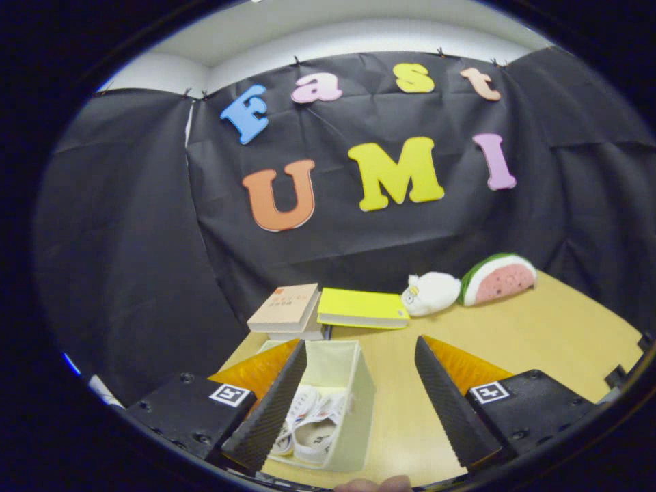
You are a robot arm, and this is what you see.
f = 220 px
Prompt: Judging from the image, how far is the open cream storage box @ 360,403 from the tan book @ 285,307 (mm)?
Response: 433

Prompt: From this vantage point, how far off is the wooden table @ 532,335 (mm)?
Response: 312

Prompt: Please report the distance between the lens and the white plush toy @ 431,293. In mm, please.
Response: 588

Prompt: From the camera, how far is the yellow book @ 361,309 (mm)?
Response: 607

Prompt: For this image, determine the depth of the spot at 455,147. In mm, please.
Response: 731

Prompt: the depth at the tan book @ 285,307 (mm)?
Response: 645

